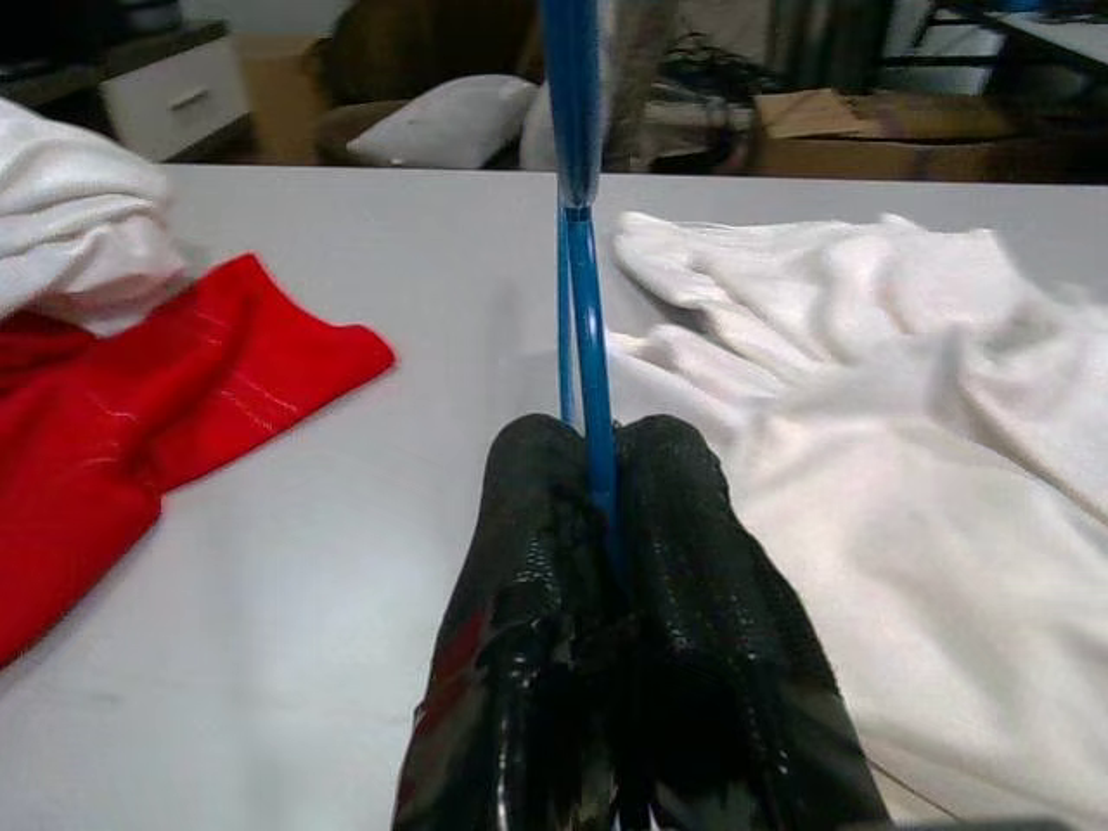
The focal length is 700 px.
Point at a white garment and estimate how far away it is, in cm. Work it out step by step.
Pixel: (90, 258)
Edges: (91, 134), (91, 328)
Apparent span = 328 − 134 = 194 px
Physical span ≈ 8.5 cm
Distance from the camera = focal length × physical span ÷ apparent span = 700 × 8.5 ÷ 194 = 30.7 cm
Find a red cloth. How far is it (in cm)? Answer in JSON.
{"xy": [125, 416], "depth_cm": 27.1}
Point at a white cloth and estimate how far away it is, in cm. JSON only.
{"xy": [897, 405], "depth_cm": 26.8}
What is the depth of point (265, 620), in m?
0.216
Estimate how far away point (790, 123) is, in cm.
118.4
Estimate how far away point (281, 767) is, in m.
0.181
